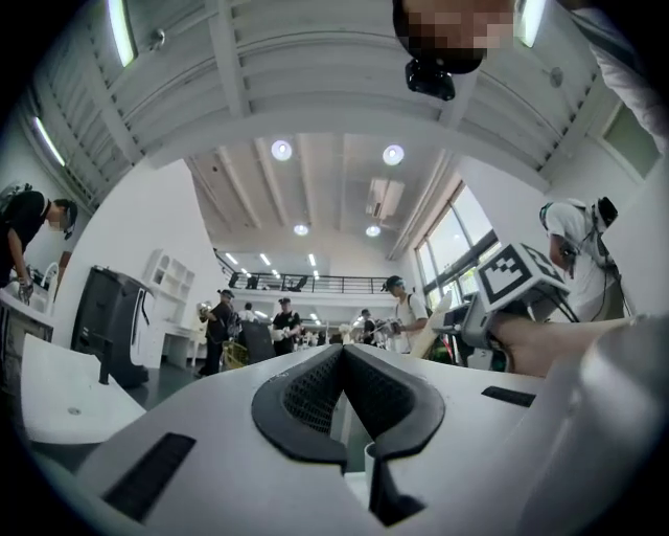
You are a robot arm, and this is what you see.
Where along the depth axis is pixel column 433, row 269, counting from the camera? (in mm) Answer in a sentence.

Looking through the camera, pixel column 433, row 269 is about 4906 millimeters away.

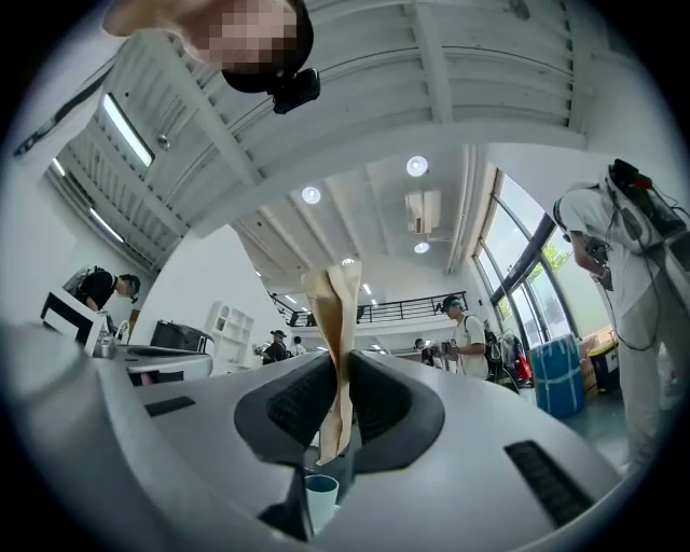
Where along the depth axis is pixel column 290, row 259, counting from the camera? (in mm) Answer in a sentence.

Looking through the camera, pixel column 290, row 259 is about 8084 millimeters away.

